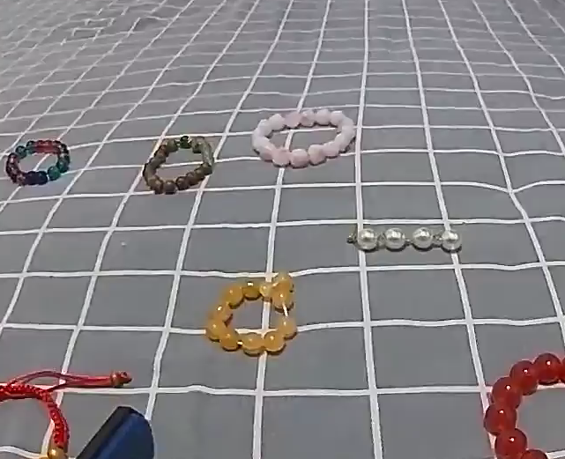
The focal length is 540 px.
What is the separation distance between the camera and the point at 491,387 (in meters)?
0.22

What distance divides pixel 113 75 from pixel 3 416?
39.5cm

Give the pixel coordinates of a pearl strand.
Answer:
(408, 240)

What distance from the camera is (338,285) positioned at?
0.27m

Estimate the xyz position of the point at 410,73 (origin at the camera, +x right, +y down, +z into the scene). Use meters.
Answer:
(0.114, -0.145, 0.476)

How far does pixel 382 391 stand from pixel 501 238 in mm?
123

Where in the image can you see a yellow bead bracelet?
[254, 317]

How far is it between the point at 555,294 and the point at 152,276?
0.21 meters

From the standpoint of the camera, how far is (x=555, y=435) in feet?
0.64

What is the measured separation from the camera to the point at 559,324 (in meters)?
0.24

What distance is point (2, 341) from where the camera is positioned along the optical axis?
262 millimetres

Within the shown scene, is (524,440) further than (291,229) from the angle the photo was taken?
No

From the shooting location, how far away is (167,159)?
38.5 cm

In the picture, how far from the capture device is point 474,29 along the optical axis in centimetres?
57.6

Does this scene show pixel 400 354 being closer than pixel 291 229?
Yes

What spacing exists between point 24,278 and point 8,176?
134mm

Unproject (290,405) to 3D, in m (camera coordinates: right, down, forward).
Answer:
(0.002, 0.075, 0.223)

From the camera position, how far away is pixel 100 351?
25.2 centimetres

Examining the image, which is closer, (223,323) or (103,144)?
(223,323)

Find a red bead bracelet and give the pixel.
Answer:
(562, 427)
